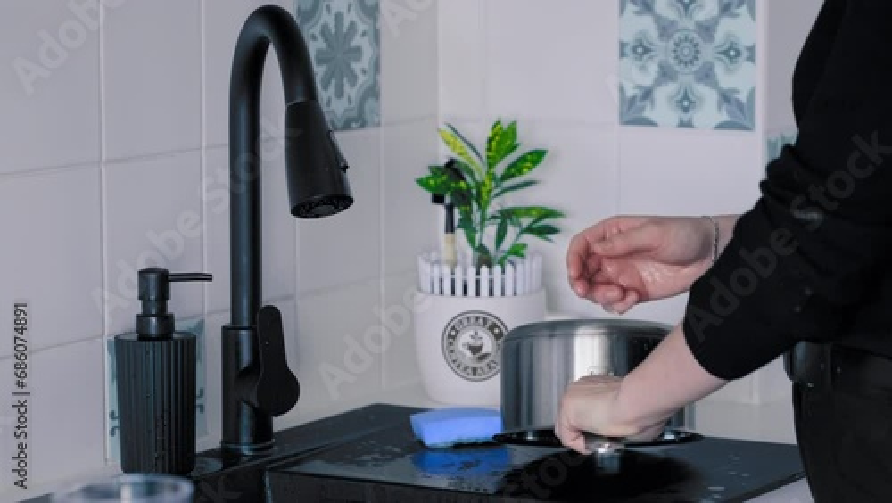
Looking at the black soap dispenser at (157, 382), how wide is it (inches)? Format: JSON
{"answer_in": 2.7}

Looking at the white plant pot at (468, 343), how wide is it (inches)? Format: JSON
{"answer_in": 4.6}

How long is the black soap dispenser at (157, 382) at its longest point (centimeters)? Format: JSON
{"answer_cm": 18.2}

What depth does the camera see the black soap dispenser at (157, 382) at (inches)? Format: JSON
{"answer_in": 96.9}

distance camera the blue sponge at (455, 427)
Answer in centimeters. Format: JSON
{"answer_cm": 257.9}

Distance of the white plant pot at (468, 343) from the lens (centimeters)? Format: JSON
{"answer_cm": 281.5}

